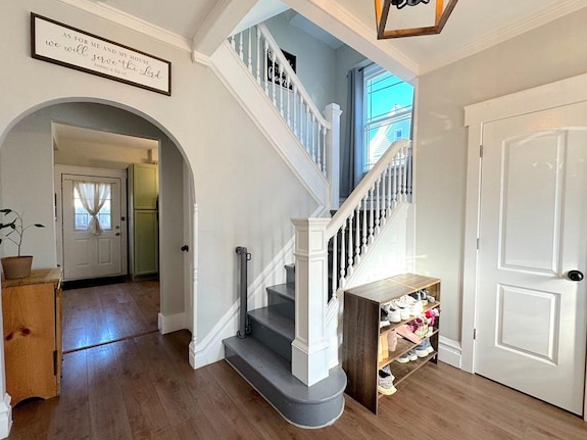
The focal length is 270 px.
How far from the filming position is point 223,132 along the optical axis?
238 cm

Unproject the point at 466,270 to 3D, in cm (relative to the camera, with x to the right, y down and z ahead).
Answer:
(145, 42, 219)

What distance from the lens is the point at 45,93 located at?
5.49 feet

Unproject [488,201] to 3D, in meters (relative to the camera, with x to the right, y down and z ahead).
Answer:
(1.54, -0.14, 2.07)

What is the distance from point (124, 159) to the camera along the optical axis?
561cm

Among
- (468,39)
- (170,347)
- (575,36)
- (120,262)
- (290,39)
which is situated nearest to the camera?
(575,36)

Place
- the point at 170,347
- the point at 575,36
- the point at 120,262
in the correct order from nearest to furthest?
the point at 575,36
the point at 170,347
the point at 120,262

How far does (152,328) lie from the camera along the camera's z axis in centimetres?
308

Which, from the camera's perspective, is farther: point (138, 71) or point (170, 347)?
point (170, 347)

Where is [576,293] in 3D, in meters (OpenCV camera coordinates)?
(1.86, 0.48, 1.69)

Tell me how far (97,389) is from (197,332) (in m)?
0.74

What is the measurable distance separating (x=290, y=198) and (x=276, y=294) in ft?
3.24

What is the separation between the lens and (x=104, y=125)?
274 cm

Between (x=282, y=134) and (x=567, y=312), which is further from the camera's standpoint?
(x=282, y=134)

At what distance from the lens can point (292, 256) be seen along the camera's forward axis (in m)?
2.91

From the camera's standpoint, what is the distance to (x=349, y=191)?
4.03 meters

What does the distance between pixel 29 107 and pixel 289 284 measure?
2.30 m

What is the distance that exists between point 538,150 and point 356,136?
7.95 feet

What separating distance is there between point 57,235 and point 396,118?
19.7 feet

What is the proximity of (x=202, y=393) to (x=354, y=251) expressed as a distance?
162cm

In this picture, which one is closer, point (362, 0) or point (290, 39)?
point (362, 0)

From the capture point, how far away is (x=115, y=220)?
5558mm

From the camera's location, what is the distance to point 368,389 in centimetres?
178
